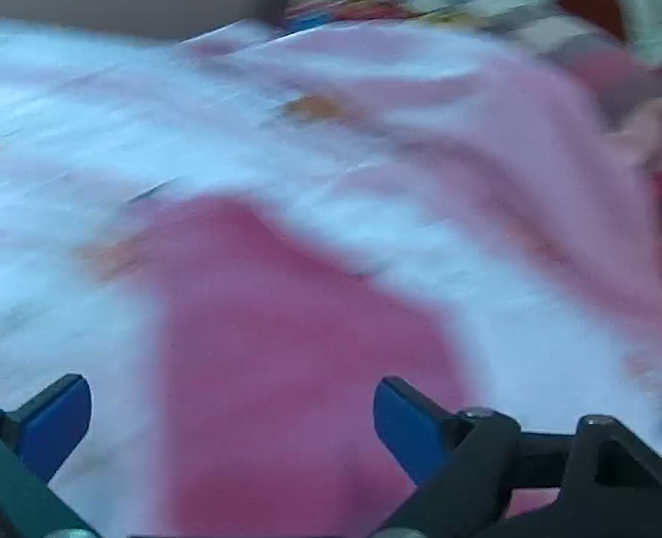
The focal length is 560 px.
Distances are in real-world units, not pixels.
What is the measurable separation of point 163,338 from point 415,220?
33.3 cm

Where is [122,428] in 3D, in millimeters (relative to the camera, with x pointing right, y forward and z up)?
(-91, 228, -72)

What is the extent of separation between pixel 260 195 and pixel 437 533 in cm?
44.6

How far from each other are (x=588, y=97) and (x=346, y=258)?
17.43 inches

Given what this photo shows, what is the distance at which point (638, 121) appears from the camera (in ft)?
2.178

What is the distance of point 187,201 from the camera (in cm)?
42.8

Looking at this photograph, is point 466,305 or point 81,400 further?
point 466,305

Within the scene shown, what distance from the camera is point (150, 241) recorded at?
0.366 m

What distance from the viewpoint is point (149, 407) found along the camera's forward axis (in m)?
0.243

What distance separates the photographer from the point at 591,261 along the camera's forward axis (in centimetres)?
61.5

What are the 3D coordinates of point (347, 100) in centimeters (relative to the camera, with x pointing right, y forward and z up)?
(2.5, 68.6, 21.2)

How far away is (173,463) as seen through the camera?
0.219 meters

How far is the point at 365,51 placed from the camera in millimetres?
714

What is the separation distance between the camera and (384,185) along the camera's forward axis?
1.981 feet

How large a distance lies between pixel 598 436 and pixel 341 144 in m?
0.580

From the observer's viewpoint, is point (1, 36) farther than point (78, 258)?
Yes

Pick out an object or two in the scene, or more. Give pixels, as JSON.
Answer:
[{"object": "deep pink cloth", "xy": [289, 336]}]

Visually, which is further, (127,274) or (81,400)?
(127,274)
